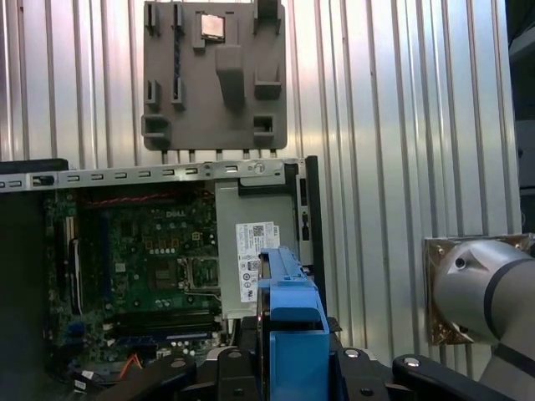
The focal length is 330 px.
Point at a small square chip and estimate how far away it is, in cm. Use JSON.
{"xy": [211, 27], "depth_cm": 47.4}
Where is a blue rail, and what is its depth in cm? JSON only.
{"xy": [288, 310], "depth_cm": 12.0}
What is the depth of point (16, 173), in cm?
30.9
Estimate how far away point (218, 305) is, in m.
0.465
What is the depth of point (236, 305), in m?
0.327
